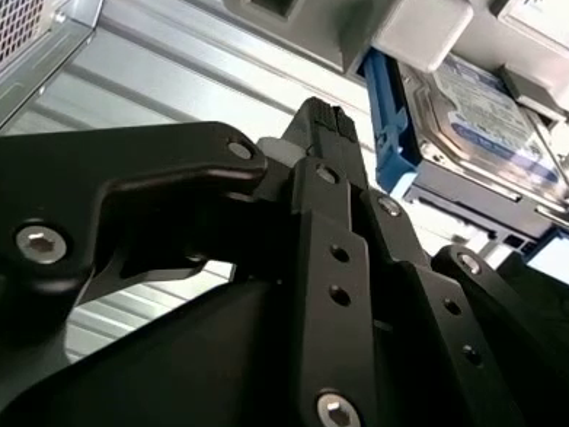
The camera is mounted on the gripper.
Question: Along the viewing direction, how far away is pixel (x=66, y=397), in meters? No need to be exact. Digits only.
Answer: 0.06

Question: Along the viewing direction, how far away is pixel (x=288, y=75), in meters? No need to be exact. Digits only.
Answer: 0.37

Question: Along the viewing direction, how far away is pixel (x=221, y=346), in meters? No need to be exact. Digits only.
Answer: 0.08

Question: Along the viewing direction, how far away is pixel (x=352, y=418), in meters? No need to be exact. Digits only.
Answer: 0.07

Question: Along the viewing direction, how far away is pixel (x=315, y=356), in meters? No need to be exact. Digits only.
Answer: 0.07

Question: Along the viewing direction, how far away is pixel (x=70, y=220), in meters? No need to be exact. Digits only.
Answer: 0.08

